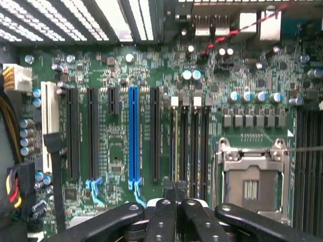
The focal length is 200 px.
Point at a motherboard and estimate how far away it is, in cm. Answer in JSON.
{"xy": [121, 152], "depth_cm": 20.1}
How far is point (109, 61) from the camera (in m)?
0.195
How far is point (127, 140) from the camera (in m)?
0.200
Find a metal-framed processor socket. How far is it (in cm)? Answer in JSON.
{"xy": [252, 182], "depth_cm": 19.7}
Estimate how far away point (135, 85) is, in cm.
19.7
